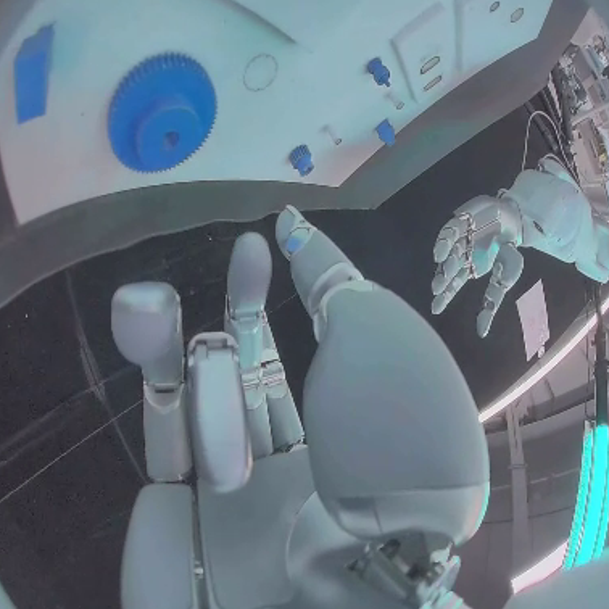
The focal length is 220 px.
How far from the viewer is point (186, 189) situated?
0.537 feet

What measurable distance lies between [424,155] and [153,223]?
0.556 m

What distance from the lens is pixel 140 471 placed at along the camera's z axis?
426mm

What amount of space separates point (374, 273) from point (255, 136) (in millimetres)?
817

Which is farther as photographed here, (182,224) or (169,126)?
(182,224)

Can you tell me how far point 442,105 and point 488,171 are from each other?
436 millimetres

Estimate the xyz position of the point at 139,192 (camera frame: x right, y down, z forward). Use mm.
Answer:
(-123, -68, 127)

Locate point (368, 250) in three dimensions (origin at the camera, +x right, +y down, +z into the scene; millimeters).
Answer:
(268, -185, 886)

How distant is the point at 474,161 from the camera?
486 millimetres

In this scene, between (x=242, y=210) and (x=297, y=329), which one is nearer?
(x=242, y=210)

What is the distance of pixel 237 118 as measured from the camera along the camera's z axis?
13.2cm

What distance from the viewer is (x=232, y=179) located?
0.195 m

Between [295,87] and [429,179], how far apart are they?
67.9 cm

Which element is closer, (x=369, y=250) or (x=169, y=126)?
(x=169, y=126)

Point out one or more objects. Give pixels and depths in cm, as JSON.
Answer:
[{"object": "gear", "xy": [161, 111], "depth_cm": 7.4}]

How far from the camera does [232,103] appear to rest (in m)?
0.118

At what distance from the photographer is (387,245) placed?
2.819 ft

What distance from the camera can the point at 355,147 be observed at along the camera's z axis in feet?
0.869
